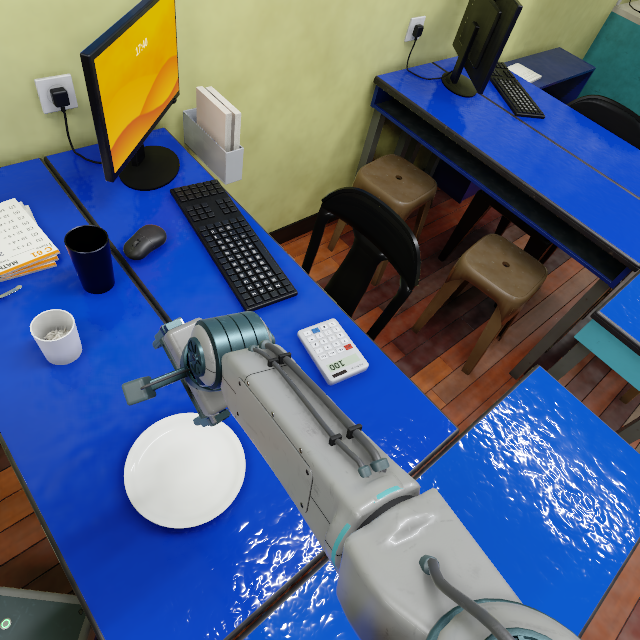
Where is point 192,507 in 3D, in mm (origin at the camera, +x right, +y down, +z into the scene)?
(-210, 309, 782)

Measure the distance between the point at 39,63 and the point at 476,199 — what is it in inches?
66.71

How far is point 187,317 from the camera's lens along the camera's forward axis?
101.7 cm

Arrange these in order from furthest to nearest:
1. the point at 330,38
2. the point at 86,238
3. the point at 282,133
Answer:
the point at 282,133
the point at 330,38
the point at 86,238

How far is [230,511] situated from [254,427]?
0.466m

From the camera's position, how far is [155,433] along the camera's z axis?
0.839m

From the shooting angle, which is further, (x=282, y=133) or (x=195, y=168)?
(x=282, y=133)

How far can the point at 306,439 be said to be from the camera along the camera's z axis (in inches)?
13.53

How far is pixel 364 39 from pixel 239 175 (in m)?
0.756

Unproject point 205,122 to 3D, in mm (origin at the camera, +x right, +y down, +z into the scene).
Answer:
(-331, -571, 1371)

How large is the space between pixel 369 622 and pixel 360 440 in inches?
4.34

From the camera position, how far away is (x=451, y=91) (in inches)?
75.04

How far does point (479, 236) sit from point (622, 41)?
1.628 m

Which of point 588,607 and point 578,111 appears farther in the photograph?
point 578,111

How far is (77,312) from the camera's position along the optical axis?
38.36 inches

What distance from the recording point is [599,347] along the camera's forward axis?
1.325 m

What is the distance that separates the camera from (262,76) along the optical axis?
153.3 cm

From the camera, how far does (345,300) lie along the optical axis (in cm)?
145.1

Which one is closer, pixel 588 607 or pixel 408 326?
pixel 588 607

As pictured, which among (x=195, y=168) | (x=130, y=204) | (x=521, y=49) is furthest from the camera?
(x=521, y=49)

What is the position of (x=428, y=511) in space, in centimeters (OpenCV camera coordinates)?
(6.8, 12.0, 29.8)

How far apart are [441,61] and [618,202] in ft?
3.223

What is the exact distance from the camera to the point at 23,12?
1010 mm
